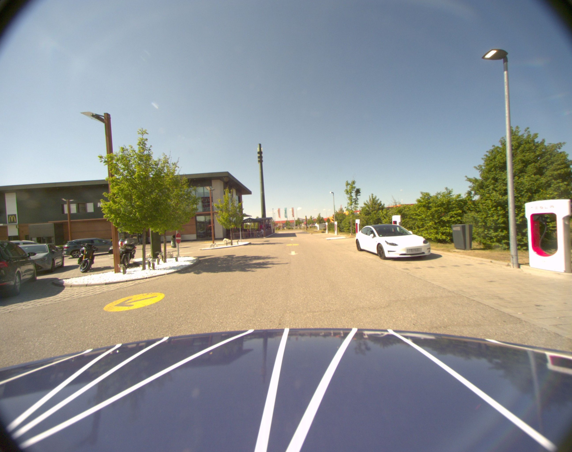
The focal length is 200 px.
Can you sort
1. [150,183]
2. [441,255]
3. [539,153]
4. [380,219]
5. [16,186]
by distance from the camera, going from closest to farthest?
1. [150,183]
2. [441,255]
3. [539,153]
4. [380,219]
5. [16,186]

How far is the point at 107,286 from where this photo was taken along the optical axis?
20.4 feet

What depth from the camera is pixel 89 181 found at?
2745 centimetres

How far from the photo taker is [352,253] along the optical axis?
11.4m

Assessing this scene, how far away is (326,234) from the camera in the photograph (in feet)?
99.0

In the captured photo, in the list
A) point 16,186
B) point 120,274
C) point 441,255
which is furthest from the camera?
point 16,186

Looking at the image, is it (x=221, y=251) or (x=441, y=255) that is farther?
(x=221, y=251)

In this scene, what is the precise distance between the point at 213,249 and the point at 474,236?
16.3 m

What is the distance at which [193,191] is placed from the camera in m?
9.80

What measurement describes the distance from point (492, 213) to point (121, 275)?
48.8 ft

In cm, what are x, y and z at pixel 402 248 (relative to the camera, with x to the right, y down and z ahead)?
(441, 76, 770)

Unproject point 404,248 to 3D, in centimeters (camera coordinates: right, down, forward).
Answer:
(446, 79, 766)

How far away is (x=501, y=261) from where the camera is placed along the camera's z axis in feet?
22.0

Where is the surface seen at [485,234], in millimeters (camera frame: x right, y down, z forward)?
(8445, 249, 8544)

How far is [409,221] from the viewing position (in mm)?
14050

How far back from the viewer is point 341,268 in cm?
749

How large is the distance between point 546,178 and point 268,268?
13.0m

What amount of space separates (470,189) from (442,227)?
2.74 metres

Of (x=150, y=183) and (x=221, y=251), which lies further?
(x=221, y=251)

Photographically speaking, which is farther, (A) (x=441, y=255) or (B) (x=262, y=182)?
(B) (x=262, y=182)

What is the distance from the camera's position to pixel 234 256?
469 inches

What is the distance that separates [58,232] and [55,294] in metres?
34.4

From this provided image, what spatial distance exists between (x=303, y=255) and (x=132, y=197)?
25.1ft
